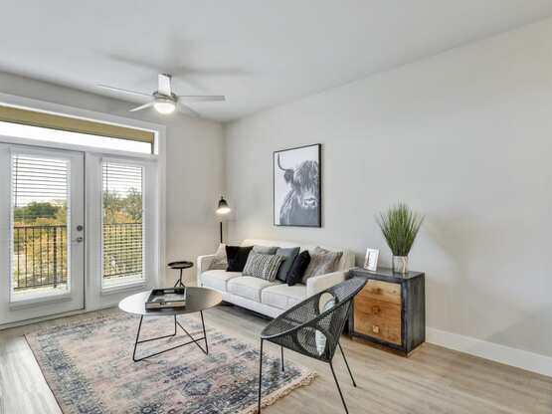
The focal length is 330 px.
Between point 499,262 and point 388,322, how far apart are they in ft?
3.35

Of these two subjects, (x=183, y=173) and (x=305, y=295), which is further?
(x=183, y=173)

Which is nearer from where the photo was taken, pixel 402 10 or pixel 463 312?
pixel 402 10

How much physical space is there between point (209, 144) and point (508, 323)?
4261 mm

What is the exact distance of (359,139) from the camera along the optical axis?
12.0 feet

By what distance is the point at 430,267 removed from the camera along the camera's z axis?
10.3 ft

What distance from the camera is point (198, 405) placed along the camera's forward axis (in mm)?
2030

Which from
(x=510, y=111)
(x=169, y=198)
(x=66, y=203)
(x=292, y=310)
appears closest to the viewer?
(x=292, y=310)

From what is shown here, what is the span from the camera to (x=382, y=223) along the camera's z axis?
3.45m

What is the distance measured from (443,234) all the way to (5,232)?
171 inches

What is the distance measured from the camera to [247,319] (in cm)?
366

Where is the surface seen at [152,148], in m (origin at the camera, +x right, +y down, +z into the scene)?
(-1.74, -0.82, 4.53)

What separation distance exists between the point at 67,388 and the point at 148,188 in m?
2.71

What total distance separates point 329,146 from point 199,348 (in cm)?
260

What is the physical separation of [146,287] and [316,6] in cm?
386

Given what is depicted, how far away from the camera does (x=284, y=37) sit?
277 cm

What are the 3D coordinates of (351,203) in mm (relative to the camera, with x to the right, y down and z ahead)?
(842, -39, 3720)

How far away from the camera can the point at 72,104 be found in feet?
12.3

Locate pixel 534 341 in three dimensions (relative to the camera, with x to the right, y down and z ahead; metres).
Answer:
(1.97, 1.03, 2.60)

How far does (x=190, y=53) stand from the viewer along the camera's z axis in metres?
2.97

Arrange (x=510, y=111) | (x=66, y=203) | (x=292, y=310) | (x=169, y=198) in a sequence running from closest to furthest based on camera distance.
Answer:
(x=292, y=310) → (x=510, y=111) → (x=66, y=203) → (x=169, y=198)

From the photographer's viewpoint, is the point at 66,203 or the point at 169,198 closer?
the point at 66,203

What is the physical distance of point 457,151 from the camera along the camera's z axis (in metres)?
2.97
